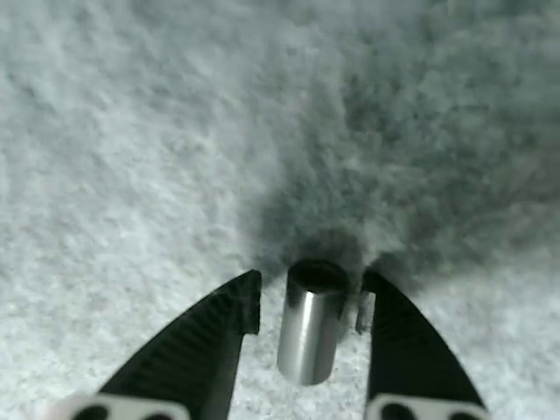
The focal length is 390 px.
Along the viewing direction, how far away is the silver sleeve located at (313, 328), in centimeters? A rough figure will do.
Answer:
Approximately 11 centimeters
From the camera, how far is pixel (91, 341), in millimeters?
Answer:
Approximately 144 millimeters
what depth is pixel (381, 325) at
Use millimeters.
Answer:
Approximately 101 millimeters
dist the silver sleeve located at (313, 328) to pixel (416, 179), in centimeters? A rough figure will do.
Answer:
Approximately 5 centimeters
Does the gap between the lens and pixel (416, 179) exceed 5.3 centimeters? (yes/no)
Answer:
Yes
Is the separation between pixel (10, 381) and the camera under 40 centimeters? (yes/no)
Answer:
Yes
